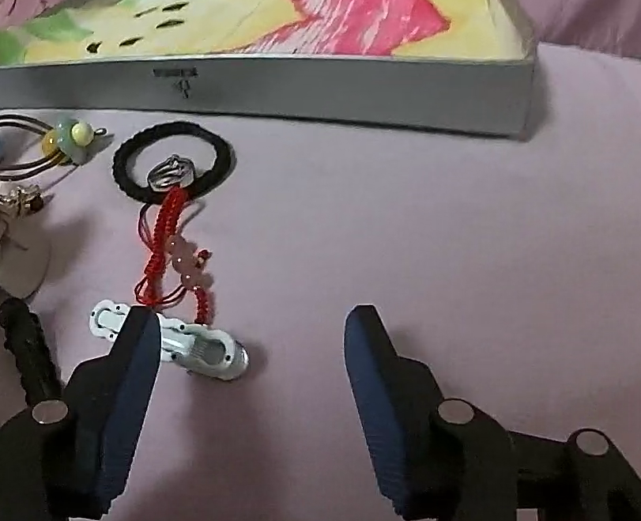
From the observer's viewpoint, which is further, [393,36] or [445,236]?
[393,36]

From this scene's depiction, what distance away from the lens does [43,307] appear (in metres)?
0.152

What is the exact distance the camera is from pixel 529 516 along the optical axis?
104 mm

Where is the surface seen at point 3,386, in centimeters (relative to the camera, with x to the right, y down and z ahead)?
(-9.9, 4.5, 12.9)

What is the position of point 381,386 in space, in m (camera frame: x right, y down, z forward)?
(0.012, 0.024, 0.092)

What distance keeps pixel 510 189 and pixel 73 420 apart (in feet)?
0.564

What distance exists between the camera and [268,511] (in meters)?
0.109

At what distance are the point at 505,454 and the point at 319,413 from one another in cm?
6.4

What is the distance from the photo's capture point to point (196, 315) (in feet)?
0.493

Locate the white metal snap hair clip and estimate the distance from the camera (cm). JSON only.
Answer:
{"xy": [197, 342], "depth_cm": 13.2}

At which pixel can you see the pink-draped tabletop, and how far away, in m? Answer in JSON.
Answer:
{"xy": [600, 216], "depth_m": 0.171}

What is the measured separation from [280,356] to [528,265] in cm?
8.9

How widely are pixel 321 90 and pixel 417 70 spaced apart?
0.044 metres

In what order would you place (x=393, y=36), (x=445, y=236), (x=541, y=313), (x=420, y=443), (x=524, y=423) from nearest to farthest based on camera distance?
(x=420, y=443) → (x=524, y=423) → (x=541, y=313) → (x=445, y=236) → (x=393, y=36)

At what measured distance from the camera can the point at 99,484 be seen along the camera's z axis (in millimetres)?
64

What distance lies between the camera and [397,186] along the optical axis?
189 mm

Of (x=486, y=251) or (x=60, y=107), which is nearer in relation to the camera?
(x=486, y=251)

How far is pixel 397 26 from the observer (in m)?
0.301

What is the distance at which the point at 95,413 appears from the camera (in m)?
0.076
